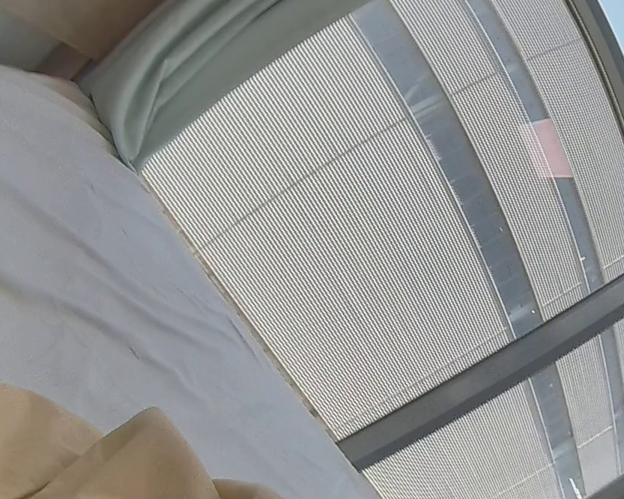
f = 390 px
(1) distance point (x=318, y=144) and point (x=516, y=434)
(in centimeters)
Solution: 136.5 centimeters
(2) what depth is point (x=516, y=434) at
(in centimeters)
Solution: 137.9 centimeters
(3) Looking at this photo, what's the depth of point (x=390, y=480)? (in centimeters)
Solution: 135.8 centimeters
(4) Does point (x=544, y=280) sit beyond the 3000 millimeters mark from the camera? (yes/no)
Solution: no
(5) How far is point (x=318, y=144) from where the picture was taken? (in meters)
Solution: 1.239 meters
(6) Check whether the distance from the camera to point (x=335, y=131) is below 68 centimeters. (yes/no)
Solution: no
